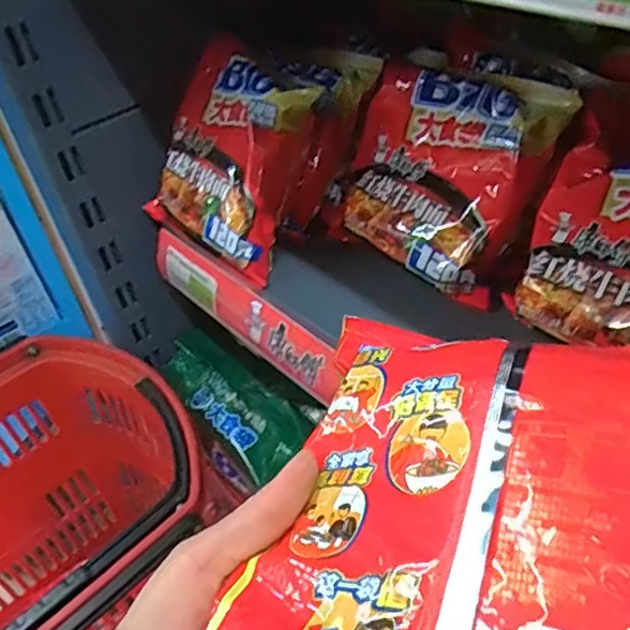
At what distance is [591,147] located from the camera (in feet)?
1.29

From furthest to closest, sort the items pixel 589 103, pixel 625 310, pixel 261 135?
1. pixel 261 135
2. pixel 589 103
3. pixel 625 310

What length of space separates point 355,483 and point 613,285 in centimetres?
24.1

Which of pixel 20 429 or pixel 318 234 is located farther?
pixel 20 429

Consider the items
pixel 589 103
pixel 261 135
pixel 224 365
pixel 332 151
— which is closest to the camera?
pixel 589 103

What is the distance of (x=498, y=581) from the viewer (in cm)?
17.3

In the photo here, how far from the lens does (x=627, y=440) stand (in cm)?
18.3

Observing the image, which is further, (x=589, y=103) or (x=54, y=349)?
(x=54, y=349)

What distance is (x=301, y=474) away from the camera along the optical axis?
238 millimetres

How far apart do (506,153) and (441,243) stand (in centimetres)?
7.5

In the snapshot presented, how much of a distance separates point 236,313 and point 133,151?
0.17m

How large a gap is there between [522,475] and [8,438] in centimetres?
64.6

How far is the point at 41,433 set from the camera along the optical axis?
708mm

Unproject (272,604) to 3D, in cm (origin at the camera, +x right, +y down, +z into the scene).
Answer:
(-1.4, 9.5, 20.2)

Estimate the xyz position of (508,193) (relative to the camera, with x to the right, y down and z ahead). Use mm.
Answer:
(132, -83, 421)

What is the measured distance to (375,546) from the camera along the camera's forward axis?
0.20m

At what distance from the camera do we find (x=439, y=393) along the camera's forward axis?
0.22m

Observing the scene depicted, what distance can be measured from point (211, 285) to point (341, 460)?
318 mm

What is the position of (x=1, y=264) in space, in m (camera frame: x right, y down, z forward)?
(-0.326, -0.053, 0.640)

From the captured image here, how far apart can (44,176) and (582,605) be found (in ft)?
1.79

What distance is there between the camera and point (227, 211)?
19.32 inches

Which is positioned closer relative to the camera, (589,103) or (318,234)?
(589,103)

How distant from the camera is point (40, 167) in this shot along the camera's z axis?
55.0 cm
